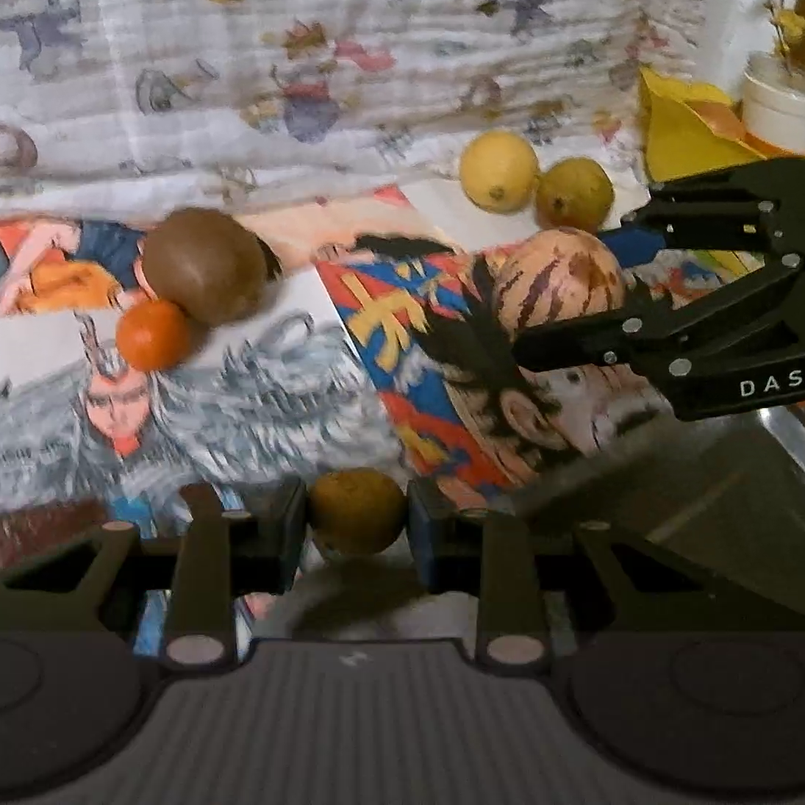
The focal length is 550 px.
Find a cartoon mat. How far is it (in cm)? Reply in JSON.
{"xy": [205, 393], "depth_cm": 23.1}
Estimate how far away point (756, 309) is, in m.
0.14
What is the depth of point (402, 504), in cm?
15.0
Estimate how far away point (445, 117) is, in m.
0.35
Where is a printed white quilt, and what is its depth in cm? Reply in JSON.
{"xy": [205, 33], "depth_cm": 24.6}
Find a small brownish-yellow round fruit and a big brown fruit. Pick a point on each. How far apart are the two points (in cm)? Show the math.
Small brownish-yellow round fruit: pixel (356, 510), depth ≈ 14.6 cm
Big brown fruit: pixel (205, 276), depth ≈ 23.5 cm
Gap in the image plane ≈ 10.3 cm
Depth gap = 23.5 − 14.6 = 8.9 cm
Distance = √(gap in the image plane² + depth gap²) = √(10.3² + 8.9²) = 13.6 cm
